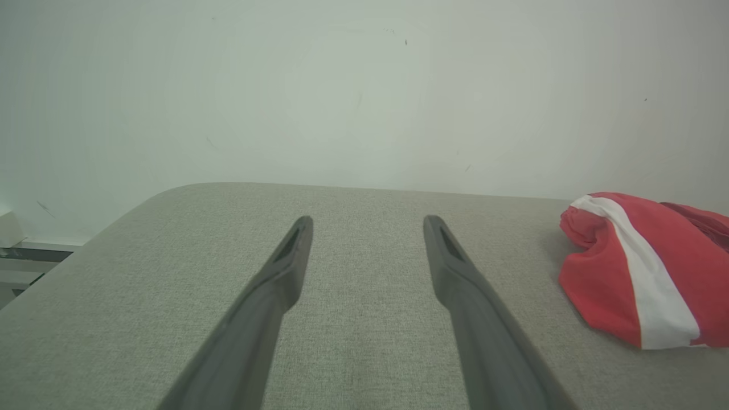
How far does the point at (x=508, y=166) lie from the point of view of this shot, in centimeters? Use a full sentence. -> The point at (x=508, y=166) lies at roughly 65.2 cm from the camera.
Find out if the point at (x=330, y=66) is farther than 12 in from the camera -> yes
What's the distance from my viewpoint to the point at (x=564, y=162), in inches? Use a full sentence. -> In this image, the depth of the point at (x=564, y=162) is roughly 25.7 in.
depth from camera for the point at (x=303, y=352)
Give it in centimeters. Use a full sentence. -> The range from the camera to the point at (x=303, y=352) is 20.7 cm.
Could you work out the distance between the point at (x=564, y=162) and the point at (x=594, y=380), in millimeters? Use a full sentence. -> The straight-line distance between the point at (x=564, y=162) and the point at (x=594, y=380) is 592 mm.
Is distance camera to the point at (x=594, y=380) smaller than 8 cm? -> no
